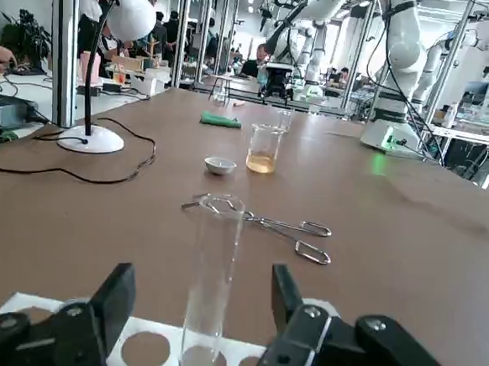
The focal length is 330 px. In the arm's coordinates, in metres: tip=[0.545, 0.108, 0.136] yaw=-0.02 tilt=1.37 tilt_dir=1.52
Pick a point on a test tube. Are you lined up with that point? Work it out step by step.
Test tube: at (211, 291)
Spot straight below the gripper: (204, 274)
Gap right in the picture: about 0.003 m
Gap up in the picture: about -0.022 m
Picture right, in the arm's axes = (cos(yaw), sin(yaw)) = (cos(-0.02), sin(-0.02)) = (1.000, -0.020)
Picture up, in the arm's axes = (-sin(yaw), cos(yaw)) = (0.020, 1.000)
Move = gap right * picture right + gap up * picture up = 0.003 * (1.000, -0.020) + (-0.022) * (0.020, 1.000) = (0.003, -0.022) m
Target = tip + move = (0.545, 0.108) + (0.003, -0.022) = (0.548, 0.086) m
Length of the move = sqrt(0.003^2 + (-0.022)^2) = 0.022 m
Lined up (within 0.02 m)? 0.022 >= 0.02, so no
